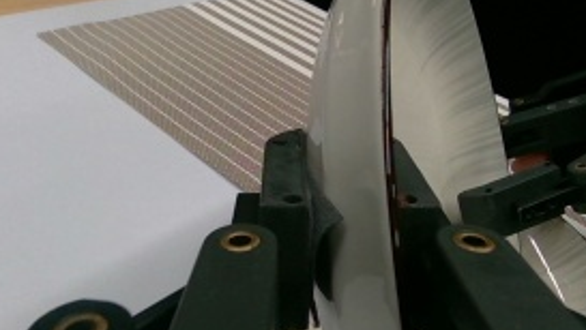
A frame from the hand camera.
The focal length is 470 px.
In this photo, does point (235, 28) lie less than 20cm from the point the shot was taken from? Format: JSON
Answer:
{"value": false}
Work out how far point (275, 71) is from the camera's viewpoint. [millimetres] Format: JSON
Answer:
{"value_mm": 405}
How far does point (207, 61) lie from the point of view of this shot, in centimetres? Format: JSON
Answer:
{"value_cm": 39.5}
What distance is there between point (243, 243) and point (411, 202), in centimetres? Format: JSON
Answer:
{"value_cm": 3.0}
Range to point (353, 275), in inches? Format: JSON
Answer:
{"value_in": 3.1}
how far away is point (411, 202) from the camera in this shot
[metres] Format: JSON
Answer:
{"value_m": 0.082}
